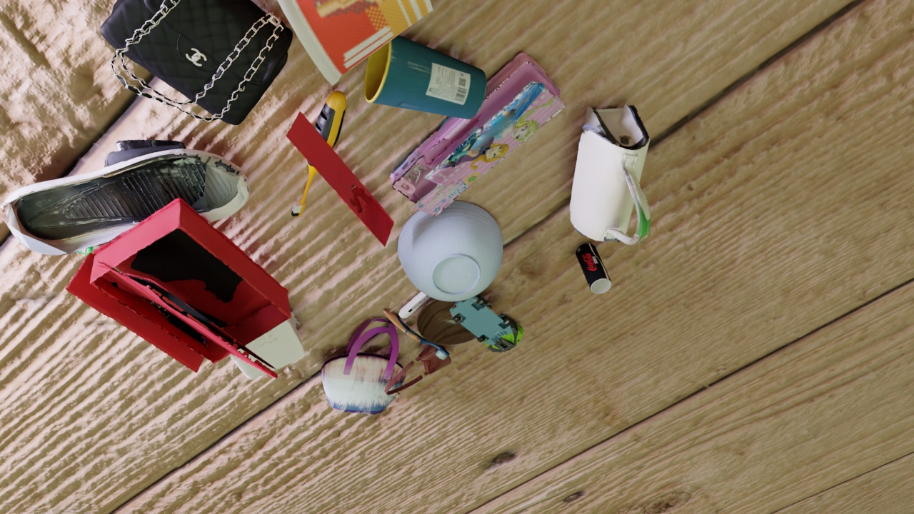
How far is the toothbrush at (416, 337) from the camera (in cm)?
103.5
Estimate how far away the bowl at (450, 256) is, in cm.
89.9
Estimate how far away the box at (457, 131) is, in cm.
79.7
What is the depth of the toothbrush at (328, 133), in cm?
79.7
